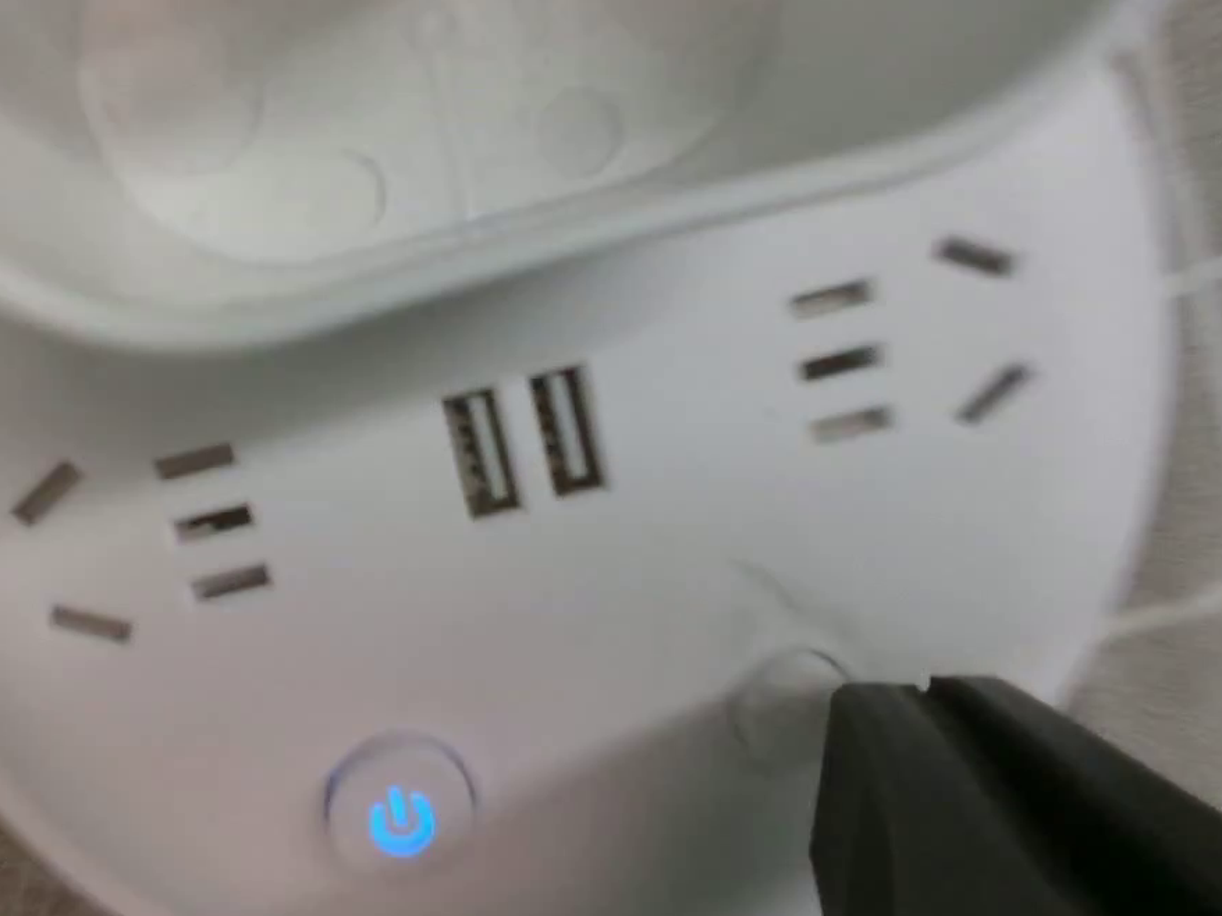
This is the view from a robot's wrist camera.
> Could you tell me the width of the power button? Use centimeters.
1.5
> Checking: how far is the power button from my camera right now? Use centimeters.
13.1
